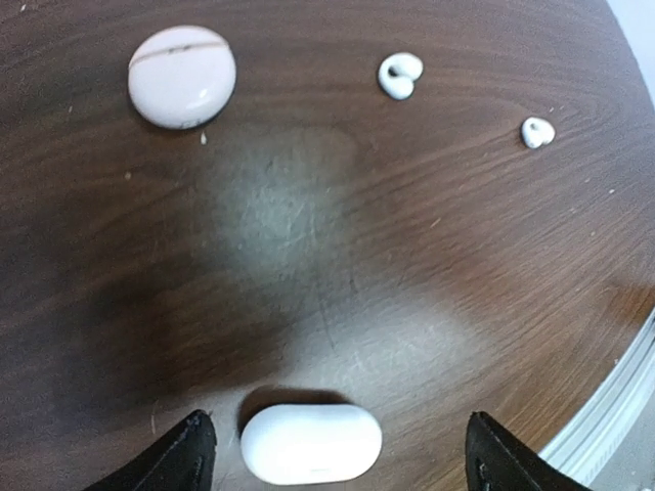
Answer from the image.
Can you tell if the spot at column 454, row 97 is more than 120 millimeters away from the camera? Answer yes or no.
yes
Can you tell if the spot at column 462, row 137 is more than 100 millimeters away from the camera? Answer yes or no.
yes
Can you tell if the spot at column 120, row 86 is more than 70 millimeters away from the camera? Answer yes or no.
yes
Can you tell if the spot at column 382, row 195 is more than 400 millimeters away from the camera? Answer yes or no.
no
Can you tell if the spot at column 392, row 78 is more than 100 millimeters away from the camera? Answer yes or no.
yes
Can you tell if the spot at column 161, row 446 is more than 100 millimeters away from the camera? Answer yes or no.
no
